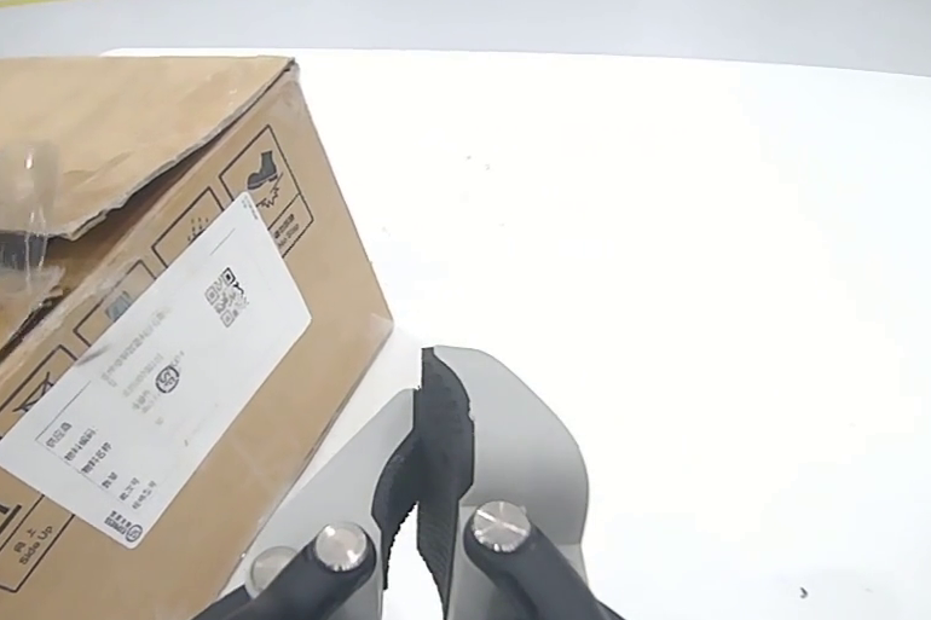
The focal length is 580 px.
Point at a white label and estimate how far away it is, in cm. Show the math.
Pixel: (129, 422)
Opposite edges: (58, 503), (285, 263)
Size in pixels = √((285 − 58)² + (503 − 263)²) = 330 px
Physical size ≈ 13.1 cm
Distance from the camera = focal length × physical size ÷ size in pixels = 580 × 13.1 ÷ 330 = 23.0 cm
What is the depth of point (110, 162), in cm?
21.1
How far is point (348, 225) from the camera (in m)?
0.295
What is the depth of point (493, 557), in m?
0.081
